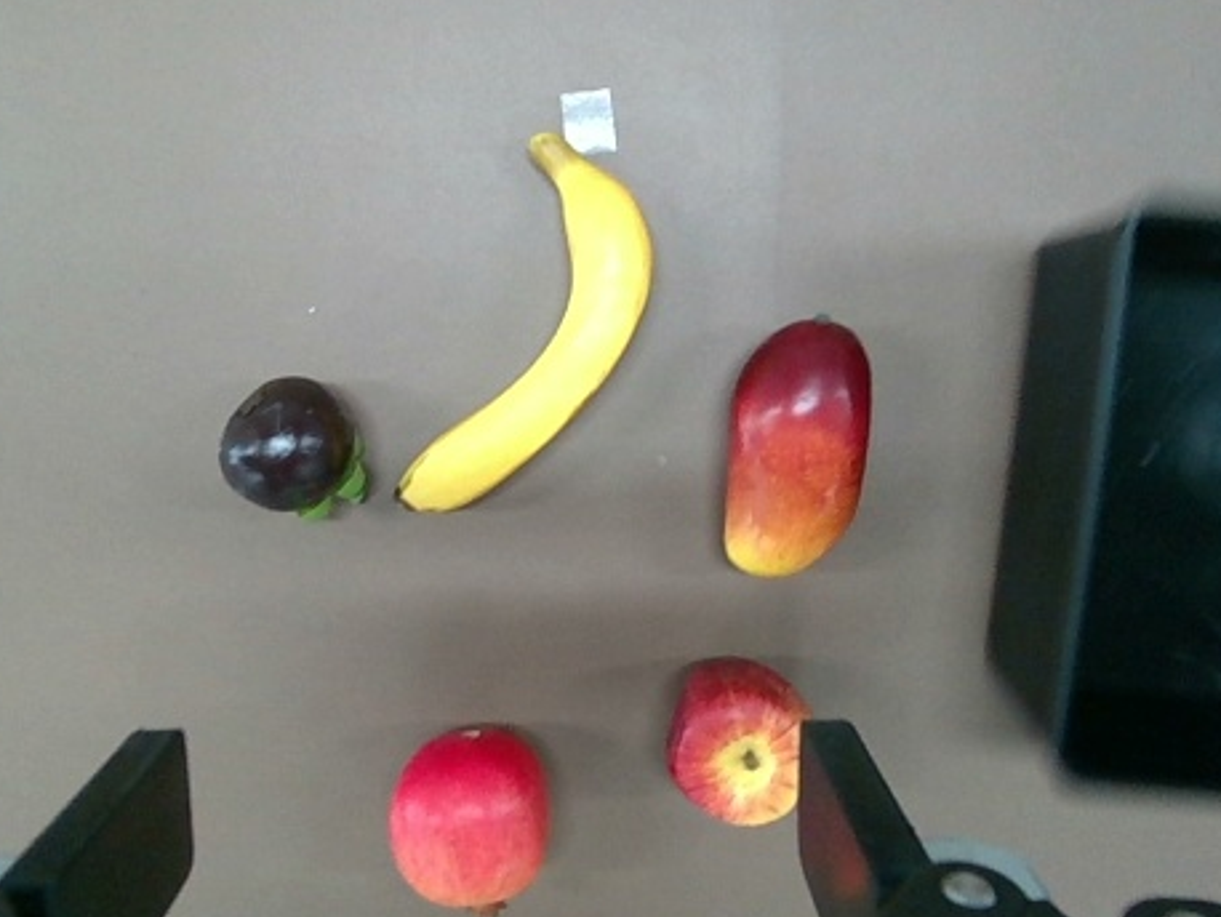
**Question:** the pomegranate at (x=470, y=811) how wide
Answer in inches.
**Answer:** I'd estimate 3.0 inches.

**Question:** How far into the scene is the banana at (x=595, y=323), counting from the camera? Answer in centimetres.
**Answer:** 47.2 centimetres.

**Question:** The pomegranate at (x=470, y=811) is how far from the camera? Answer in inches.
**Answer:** Approximately 18.4 inches.

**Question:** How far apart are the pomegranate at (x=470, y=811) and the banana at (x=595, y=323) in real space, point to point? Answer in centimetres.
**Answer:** Just about 22.8 centimetres.

